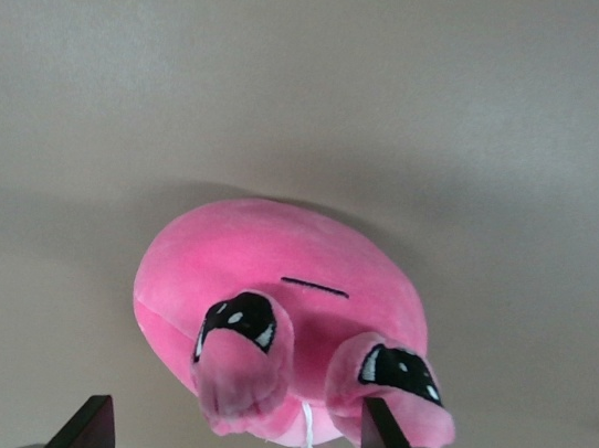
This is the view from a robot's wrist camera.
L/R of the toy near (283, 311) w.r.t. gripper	Right
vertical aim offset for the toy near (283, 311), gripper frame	Up: 38 mm
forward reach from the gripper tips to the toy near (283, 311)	26 mm
